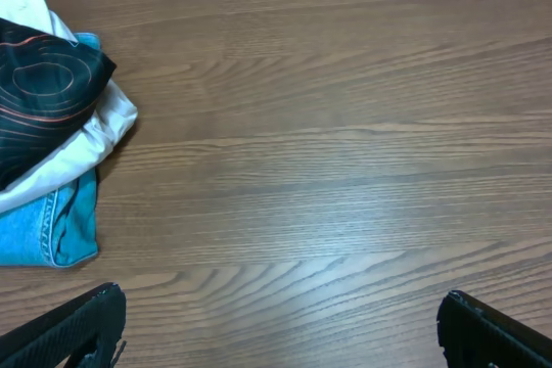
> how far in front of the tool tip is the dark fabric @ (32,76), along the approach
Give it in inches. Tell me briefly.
About 10.0 inches along the axis.
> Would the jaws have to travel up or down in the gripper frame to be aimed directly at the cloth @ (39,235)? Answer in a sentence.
It's down in the gripper's frame.
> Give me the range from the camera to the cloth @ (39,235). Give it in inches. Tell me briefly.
Approximately 13.2 inches.
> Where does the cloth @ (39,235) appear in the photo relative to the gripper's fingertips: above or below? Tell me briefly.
In the photo, the cloth @ (39,235) is above the gripper's fingertips.
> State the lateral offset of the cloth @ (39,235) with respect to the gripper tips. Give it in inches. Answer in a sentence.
I'd say 9.8 inches left.
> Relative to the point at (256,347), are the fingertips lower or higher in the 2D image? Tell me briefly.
In the 2D image, the fingertips appear higher than the point at (256,347).
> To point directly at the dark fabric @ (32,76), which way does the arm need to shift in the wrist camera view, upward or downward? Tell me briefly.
Up, in its own frame.
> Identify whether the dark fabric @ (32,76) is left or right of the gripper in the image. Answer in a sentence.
Pretty sure it's left.
